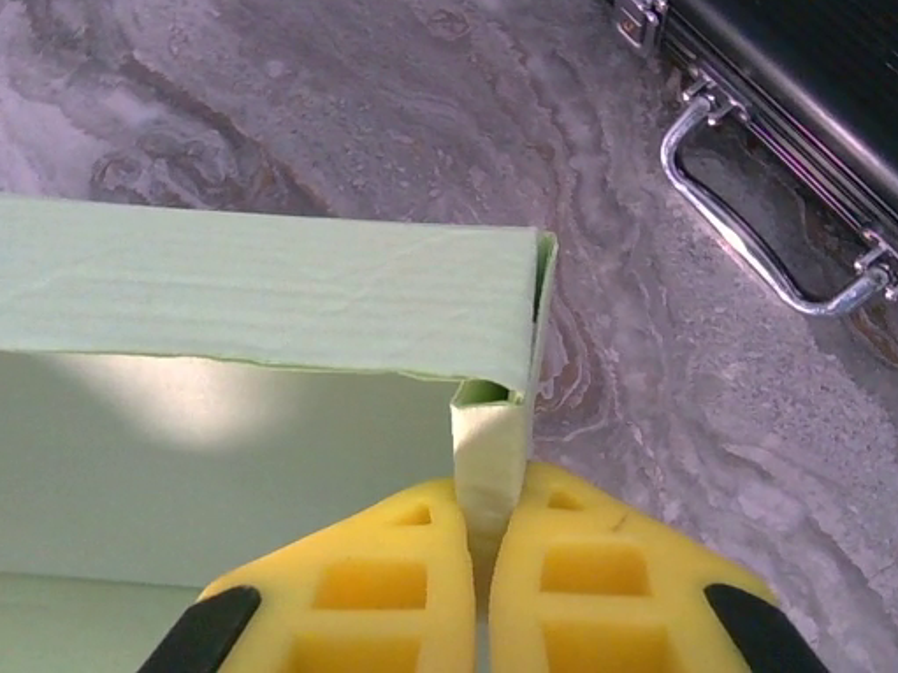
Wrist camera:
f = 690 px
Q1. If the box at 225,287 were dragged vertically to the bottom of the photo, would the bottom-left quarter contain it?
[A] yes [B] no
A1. A

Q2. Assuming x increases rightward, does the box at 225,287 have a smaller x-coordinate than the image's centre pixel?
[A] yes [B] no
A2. A

